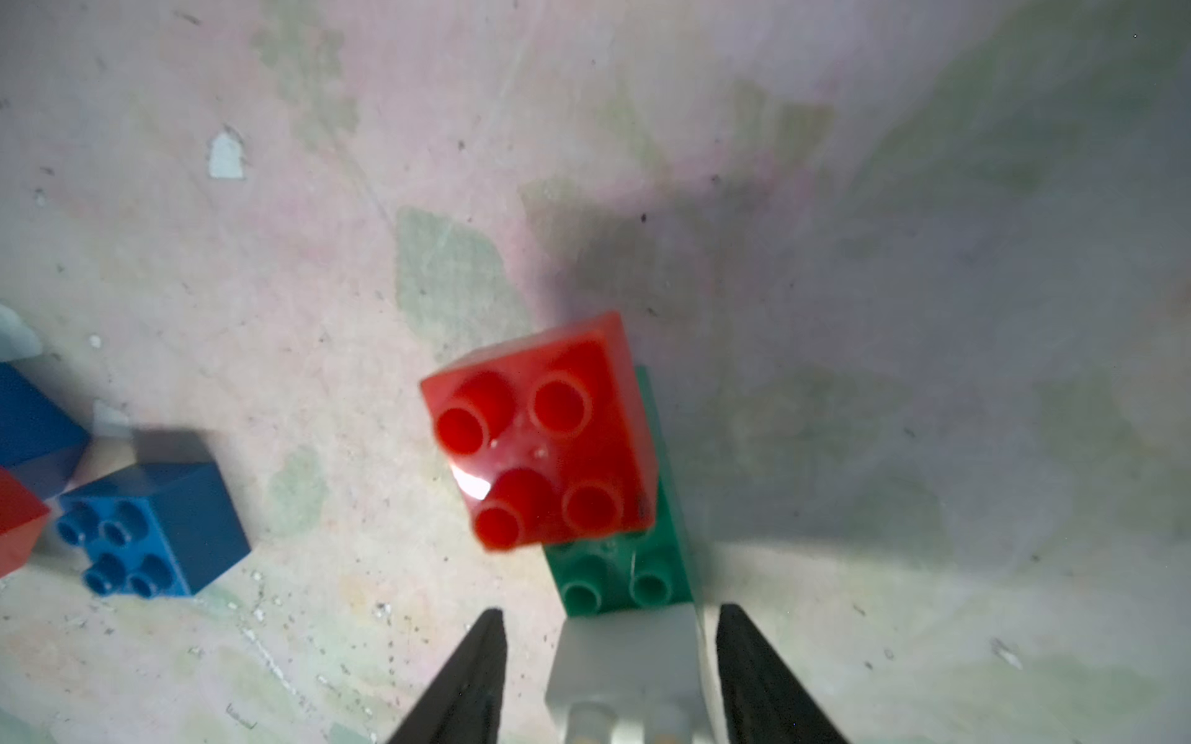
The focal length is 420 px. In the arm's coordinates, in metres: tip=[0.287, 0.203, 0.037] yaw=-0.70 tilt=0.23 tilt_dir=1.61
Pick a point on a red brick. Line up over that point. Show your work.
Red brick: at (548, 438)
Where the gripper would land: (601, 613)
Offset right in the picture ≈ -0.008 m
Offset up in the picture ≈ 0.045 m
Picture right, in the arm's axes = (cos(yaw), sin(yaw)) = (cos(-0.70), sin(-0.70)) = (0.765, -0.644)
Picture up, in the arm's axes = (-sin(yaw), cos(yaw)) = (0.644, 0.765)
Move = offset right · picture right + offset up · picture up = -0.008 · (0.765, -0.644) + 0.045 · (0.644, 0.765) = (0.023, 0.040) m
Goal = tip + move = (0.287, 0.203) + (0.023, 0.040) = (0.310, 0.243) m
Distance to move = √(0.023² + 0.040²) = 0.046 m
Already lined up (within 0.02 m)? 0.046 ≥ 0.02, so no
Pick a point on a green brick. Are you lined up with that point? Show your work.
Green brick: at (619, 580)
Where the gripper would land: (601, 613)
Offset right in the picture ≈ 0.003 m
Offset up in the picture ≈ 0.007 m
Picture right, in the arm's axes = (cos(yaw), sin(yaw)) = (cos(-0.70), sin(-0.70)) = (0.765, -0.644)
Picture up, in the arm's axes = (-sin(yaw), cos(yaw)) = (0.644, 0.765)
Move = offset right · picture right + offset up · picture up = 0.003 · (0.765, -0.644) + 0.007 · (0.644, 0.765) = (0.007, 0.003) m
Goal = tip + move = (0.287, 0.203) + (0.007, 0.003) = (0.294, 0.206) m
Distance to move = √(0.007² + 0.003²) = 0.008 m
Lined up (within 0.02 m)? 0.008 < 0.02, so yes
